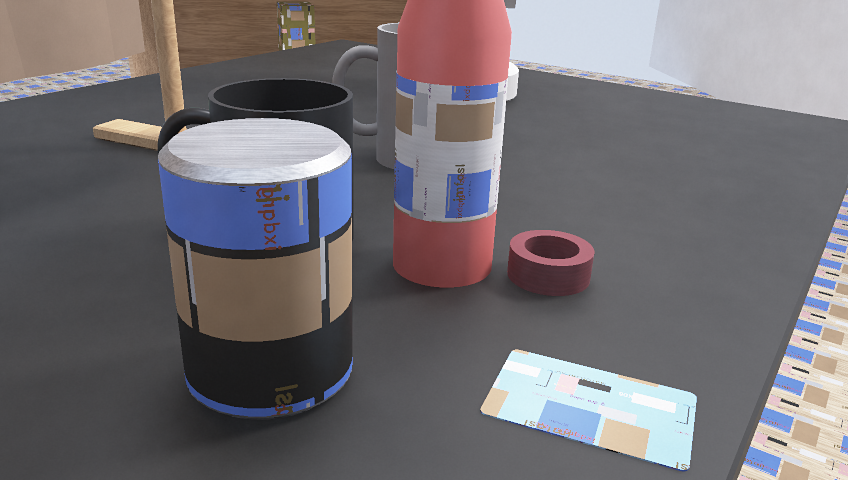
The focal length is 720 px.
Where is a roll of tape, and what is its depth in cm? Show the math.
Position in the image: (547, 270)
Opposite edges: (509, 257), (591, 268)
Size in pixels = sqrt((591 - 509)^2 + (268 - 257)^2) = 83 px
Physical size ≈ 4.6 cm
Depth = focal length * physical size / size in pixels = 720 * 4.6 / 83 = 39.9 cm
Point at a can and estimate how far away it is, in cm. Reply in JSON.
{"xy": [261, 263], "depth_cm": 26.4}
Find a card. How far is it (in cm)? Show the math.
Position in the image: (595, 408)
Opposite edges: (497, 378), (692, 433)
Size in pixels = sqrt((692 - 497)^2 + (433 - 378)^2) = 203 px
Physical size ≈ 8.6 cm
Depth = focal length * physical size / size in pixels = 720 * 8.6 / 203 = 30.5 cm
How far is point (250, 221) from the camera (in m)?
0.256
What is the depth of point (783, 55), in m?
3.692
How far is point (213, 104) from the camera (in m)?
0.401
